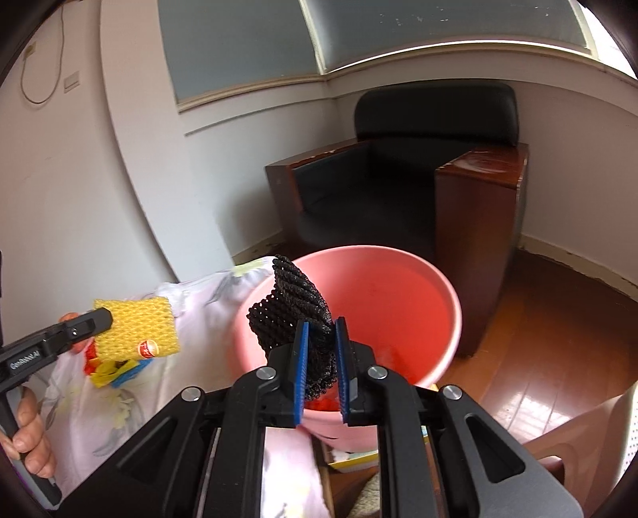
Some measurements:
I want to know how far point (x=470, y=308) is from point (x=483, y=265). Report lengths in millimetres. That's roughly 137 mm.
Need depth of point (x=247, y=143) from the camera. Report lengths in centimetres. About 118.4 cm from the camera.
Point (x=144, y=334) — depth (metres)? Looks like 0.156 m.
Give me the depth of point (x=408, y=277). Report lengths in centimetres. Looks like 27.9 cm.
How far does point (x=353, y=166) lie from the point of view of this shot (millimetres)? Looks like 1014 mm.
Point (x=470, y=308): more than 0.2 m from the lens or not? Yes.
